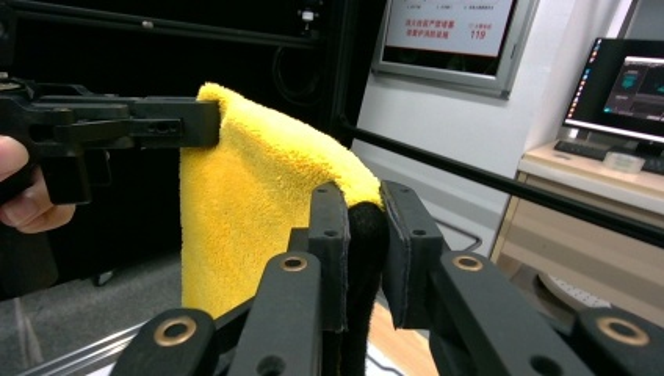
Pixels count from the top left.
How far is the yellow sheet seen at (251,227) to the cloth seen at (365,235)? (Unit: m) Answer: 0.09 m
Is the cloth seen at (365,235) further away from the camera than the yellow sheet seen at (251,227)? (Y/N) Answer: N
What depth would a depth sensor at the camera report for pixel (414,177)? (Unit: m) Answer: 1.58 m
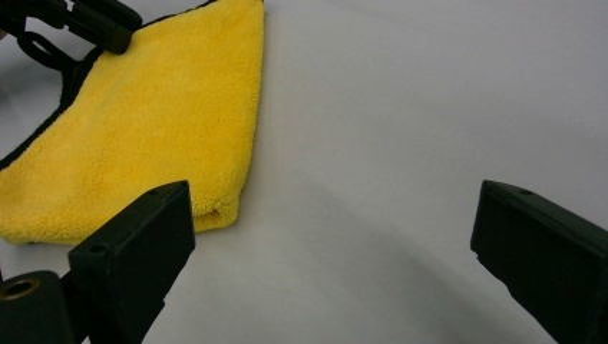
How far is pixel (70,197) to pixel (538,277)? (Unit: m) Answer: 0.20 m
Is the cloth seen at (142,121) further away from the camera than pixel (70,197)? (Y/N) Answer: Y
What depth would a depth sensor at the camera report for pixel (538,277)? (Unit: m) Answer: 0.07 m
